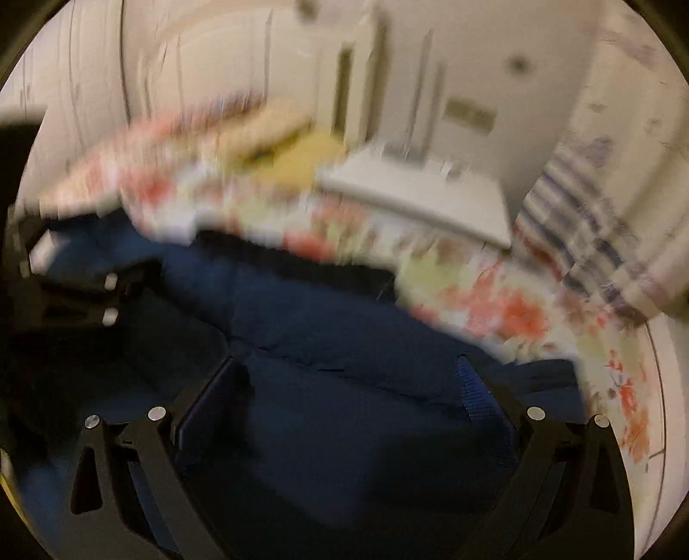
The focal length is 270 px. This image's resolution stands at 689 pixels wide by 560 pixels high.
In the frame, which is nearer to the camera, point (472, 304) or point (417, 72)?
point (472, 304)

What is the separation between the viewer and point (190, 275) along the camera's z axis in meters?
0.152

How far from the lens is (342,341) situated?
137mm

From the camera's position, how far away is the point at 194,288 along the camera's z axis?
5.80 inches

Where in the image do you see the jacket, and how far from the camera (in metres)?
(345, 344), 0.136 metres

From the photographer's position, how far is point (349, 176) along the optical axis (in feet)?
2.288

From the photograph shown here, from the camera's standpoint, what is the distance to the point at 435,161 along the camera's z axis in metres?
0.823

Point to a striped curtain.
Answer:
(573,223)

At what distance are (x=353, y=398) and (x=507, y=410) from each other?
7.5 centimetres

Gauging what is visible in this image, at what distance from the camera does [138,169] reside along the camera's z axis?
0.313m

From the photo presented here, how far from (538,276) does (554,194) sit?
424mm

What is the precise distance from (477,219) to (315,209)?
0.485 m

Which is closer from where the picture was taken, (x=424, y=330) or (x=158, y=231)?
(x=424, y=330)

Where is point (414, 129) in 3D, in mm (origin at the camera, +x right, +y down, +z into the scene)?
(245, -563, 817)

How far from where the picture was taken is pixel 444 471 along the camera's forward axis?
0.300ft

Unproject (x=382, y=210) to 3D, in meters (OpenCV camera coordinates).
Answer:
(0.090, -0.190, 0.648)

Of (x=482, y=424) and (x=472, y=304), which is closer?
(x=482, y=424)

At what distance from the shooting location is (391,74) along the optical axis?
2.293 feet

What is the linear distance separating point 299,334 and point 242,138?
0.787 meters

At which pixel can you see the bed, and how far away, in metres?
[508, 306], 0.240 metres
